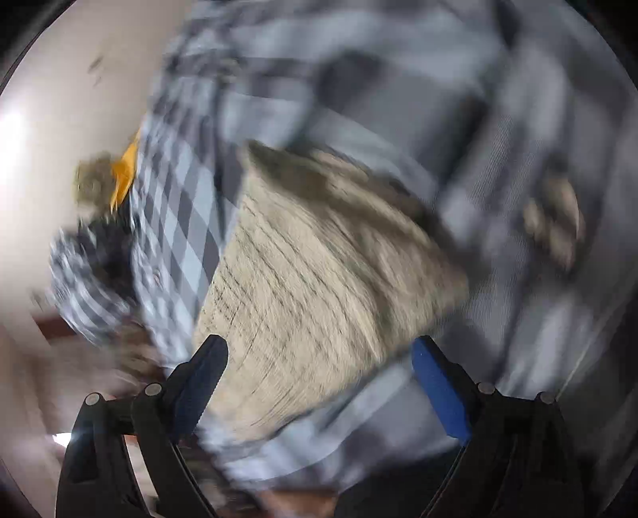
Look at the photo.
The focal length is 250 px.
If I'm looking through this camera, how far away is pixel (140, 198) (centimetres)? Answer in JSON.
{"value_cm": 71.2}
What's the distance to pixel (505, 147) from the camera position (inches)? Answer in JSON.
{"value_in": 5.5}
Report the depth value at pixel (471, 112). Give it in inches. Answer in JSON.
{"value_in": 5.9}
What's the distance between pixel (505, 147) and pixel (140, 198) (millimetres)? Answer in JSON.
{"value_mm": 1012}
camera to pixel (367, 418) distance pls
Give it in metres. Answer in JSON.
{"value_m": 0.261}
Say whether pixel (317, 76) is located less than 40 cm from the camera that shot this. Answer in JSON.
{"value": true}
